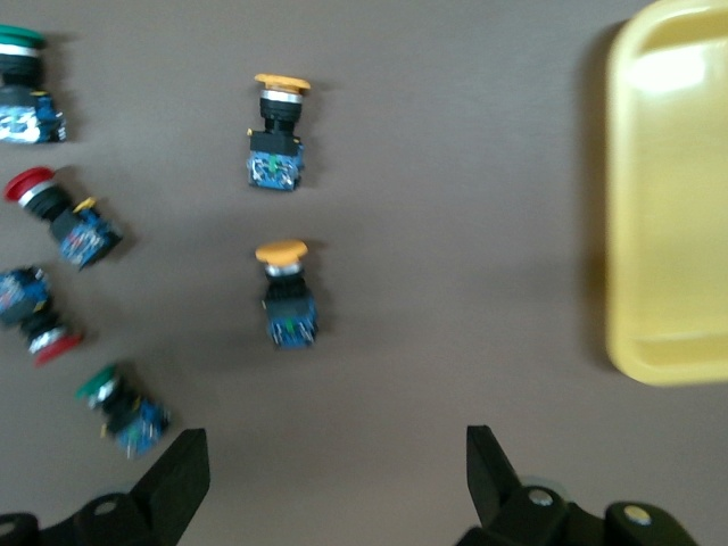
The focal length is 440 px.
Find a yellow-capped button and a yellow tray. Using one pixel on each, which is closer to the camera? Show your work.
Yellow-capped button: at (281, 253), depth ≈ 33.1 cm
Yellow tray: at (668, 61), depth ≈ 29.9 cm
Depths: 29.9 < 33.1
Closer to the camera: yellow tray
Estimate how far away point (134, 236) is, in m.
0.357
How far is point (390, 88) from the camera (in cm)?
31.7
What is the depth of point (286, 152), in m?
0.305
